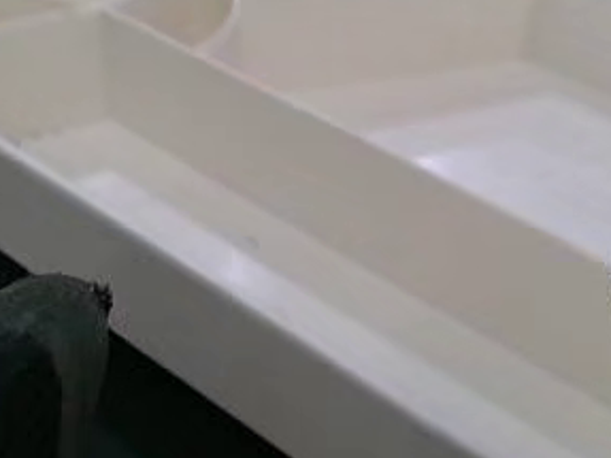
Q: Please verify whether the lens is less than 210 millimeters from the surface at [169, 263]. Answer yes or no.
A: Yes.
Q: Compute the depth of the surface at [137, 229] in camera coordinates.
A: 15 centimeters or so.
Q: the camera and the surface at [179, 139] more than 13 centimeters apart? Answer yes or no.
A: Yes.
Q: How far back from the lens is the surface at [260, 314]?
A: Close to 14 centimeters.
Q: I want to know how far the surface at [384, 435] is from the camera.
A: The camera is 13 centimeters from the surface at [384, 435].
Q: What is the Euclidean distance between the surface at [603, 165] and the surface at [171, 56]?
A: I'd say 11 centimeters.
